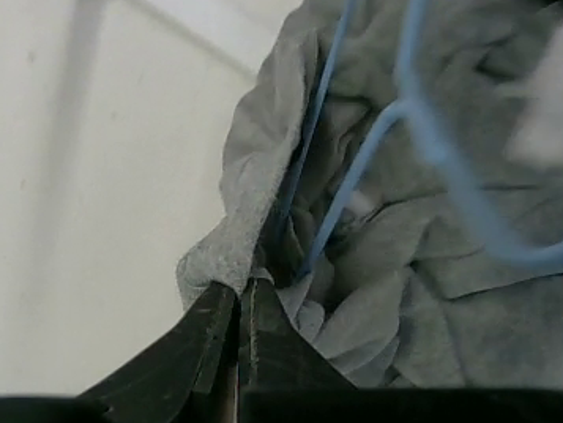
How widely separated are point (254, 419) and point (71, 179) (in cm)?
45.7

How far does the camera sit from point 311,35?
33.9 cm

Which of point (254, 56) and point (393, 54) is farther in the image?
point (254, 56)

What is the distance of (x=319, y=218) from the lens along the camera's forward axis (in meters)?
0.323

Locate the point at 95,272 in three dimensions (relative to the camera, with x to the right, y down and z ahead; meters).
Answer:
(-0.143, 0.046, 0.466)

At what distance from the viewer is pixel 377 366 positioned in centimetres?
34.4

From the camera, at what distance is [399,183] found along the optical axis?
359mm

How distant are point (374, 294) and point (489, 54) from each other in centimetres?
14.9

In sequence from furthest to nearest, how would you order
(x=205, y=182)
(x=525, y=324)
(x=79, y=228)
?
(x=79, y=228)
(x=205, y=182)
(x=525, y=324)

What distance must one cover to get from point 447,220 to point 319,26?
0.134 metres

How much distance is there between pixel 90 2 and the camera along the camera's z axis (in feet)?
1.428

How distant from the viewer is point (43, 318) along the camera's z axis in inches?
19.19

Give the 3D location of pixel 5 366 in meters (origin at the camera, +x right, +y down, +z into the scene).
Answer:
(-0.233, 0.131, 0.508)

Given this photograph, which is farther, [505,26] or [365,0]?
[365,0]

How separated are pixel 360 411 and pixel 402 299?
0.327 metres

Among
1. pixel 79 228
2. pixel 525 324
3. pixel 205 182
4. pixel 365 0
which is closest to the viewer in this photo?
pixel 525 324

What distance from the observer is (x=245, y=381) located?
87 millimetres

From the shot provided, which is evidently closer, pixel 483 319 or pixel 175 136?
pixel 483 319

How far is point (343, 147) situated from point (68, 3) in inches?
9.52

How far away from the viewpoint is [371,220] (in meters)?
0.358

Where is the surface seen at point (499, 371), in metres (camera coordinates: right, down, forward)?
(0.119, 0.087, 0.338)

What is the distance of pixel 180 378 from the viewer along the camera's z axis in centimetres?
8.5

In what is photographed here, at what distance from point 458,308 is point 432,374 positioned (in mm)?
41
